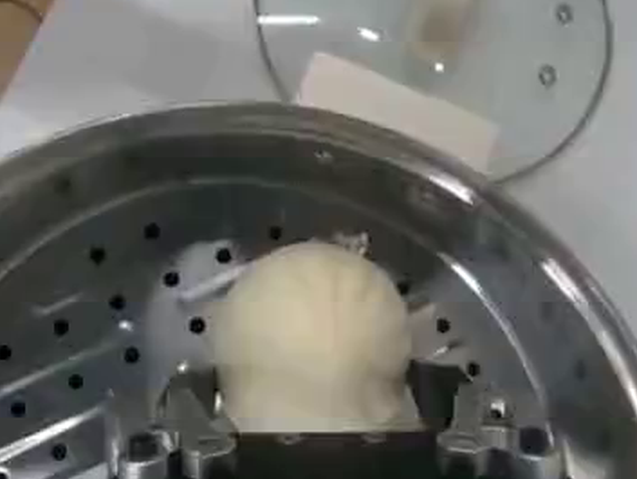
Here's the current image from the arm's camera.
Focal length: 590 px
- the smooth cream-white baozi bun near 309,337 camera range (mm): 182
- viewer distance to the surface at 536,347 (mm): 233
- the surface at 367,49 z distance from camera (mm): 448
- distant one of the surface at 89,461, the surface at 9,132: surface at 9,132
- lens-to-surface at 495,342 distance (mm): 249
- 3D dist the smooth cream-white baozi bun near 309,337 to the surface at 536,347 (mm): 102
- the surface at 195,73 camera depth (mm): 429
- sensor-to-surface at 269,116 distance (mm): 198
